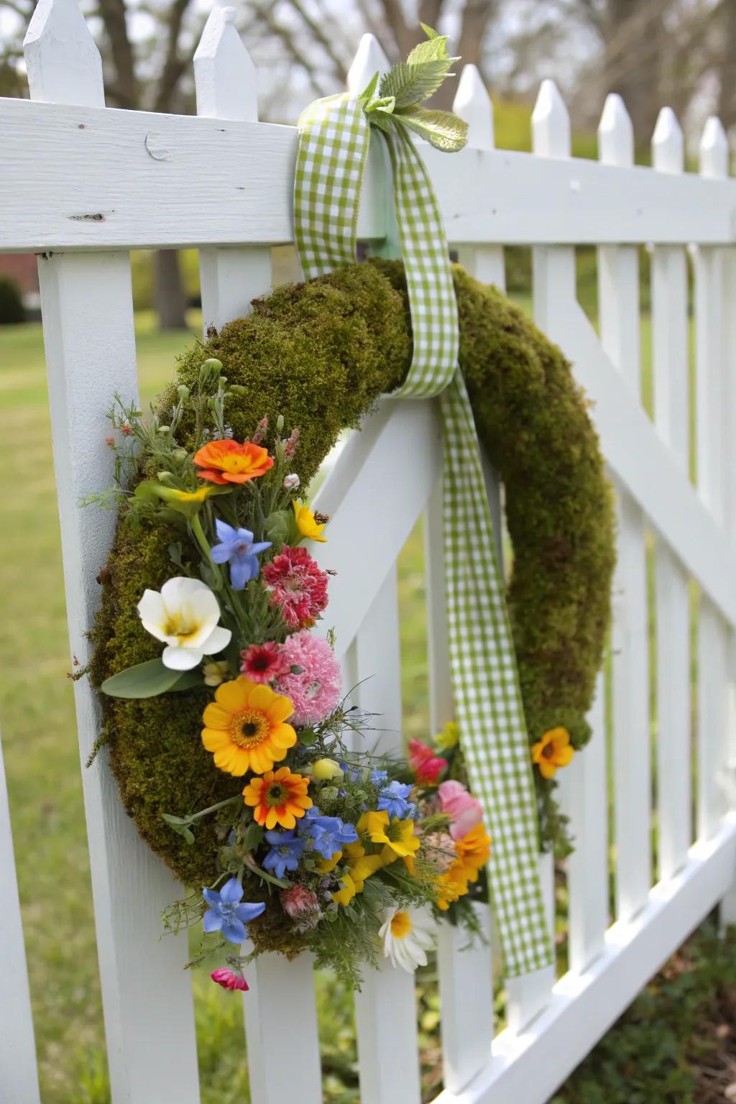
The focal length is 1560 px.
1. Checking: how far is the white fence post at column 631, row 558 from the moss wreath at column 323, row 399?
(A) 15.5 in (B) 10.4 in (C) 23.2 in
C
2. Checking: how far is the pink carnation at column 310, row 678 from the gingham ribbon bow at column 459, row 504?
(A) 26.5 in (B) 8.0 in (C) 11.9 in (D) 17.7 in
C
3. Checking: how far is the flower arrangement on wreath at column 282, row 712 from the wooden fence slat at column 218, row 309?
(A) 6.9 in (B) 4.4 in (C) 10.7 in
C
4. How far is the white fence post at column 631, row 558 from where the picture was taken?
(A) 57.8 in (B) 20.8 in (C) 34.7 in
A
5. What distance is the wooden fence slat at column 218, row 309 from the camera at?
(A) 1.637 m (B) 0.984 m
B
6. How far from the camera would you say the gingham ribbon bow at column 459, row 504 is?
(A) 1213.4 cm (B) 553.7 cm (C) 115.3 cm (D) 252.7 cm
C
